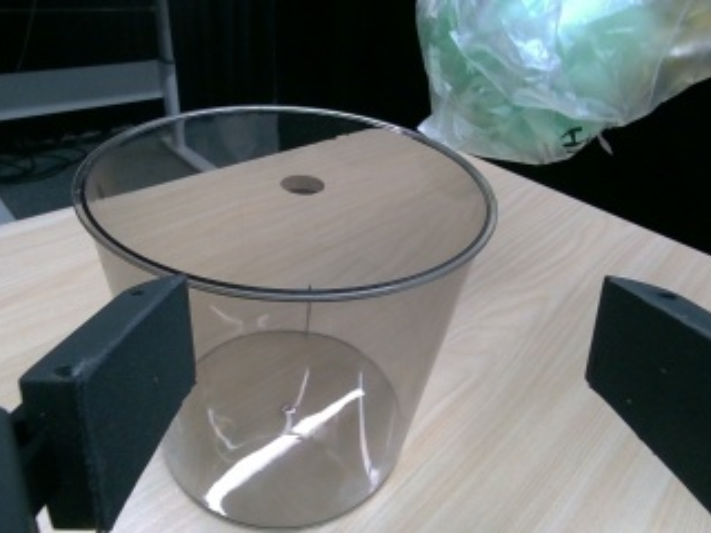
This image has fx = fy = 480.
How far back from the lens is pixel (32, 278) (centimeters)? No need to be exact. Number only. 36
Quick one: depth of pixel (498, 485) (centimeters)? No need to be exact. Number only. 27
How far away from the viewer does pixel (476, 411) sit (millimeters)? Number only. 307
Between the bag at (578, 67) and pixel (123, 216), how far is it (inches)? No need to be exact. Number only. 8
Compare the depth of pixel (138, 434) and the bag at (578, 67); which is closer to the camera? pixel (138, 434)
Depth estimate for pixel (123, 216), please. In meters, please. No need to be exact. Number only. 0.20
